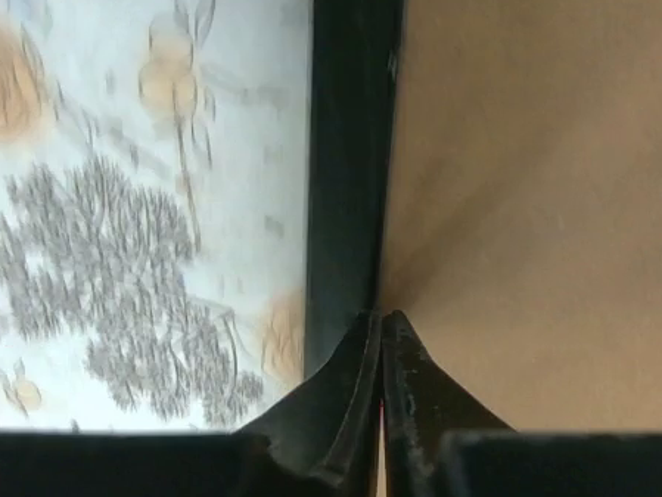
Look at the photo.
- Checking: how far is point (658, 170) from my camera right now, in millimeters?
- Approximately 139mm.
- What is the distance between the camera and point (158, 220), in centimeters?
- Its depth is about 16.0cm.
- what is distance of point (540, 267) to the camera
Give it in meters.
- About 0.153m from the camera.
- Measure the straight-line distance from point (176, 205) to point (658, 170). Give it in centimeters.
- I get 11.4cm.
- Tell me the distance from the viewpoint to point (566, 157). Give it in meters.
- About 0.140m.
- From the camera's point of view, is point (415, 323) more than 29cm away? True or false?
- False
